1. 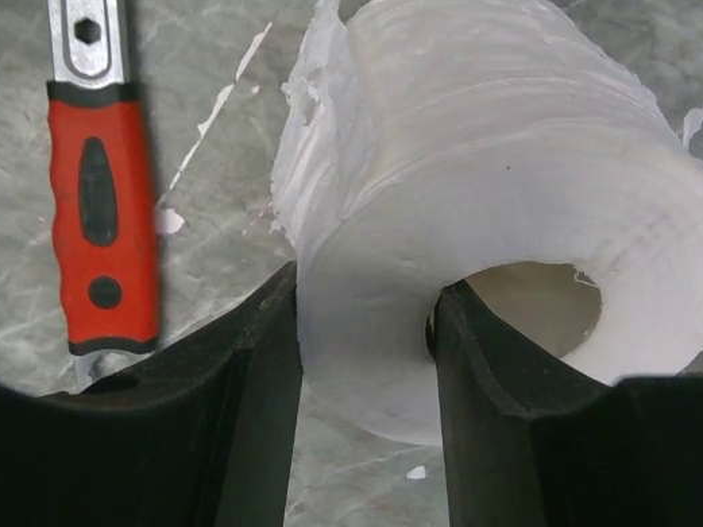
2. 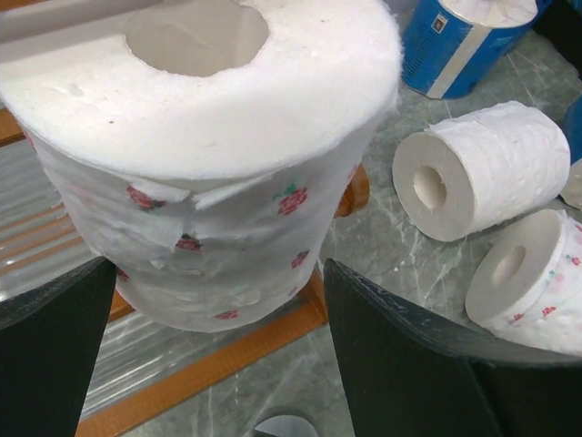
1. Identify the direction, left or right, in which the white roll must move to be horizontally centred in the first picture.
left
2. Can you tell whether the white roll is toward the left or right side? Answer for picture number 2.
right
